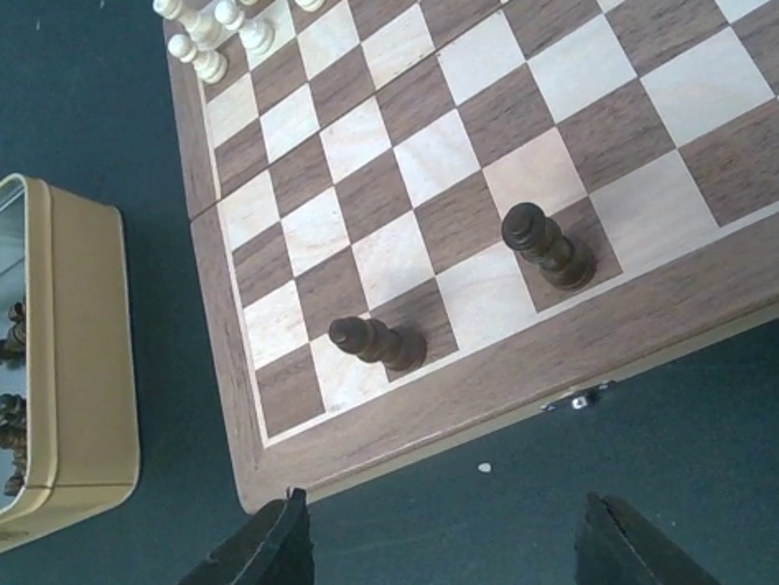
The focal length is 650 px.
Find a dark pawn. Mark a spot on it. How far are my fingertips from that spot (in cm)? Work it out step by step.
Where the fingertips would meet: at (443, 531), depth ≈ 9.6 cm
Dark pawn: at (401, 346), depth ≈ 22.2 cm
Ahead = object depth - fingertip depth = 22.2 - 9.6 = 12.6 cm
Right of the fingertips ≈ -1.1 cm
Down from the fingertips ≈ -2.0 cm
Straight-line distance = √(ahead² + right² + down²) = √(12.6² + (-1.1)² + (-2.0)²) = 12.8 cm
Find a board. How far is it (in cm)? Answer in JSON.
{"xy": [667, 78], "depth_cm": 20.7}
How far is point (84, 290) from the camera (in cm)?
34.1
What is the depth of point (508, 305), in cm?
21.9
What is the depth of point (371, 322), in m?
0.213
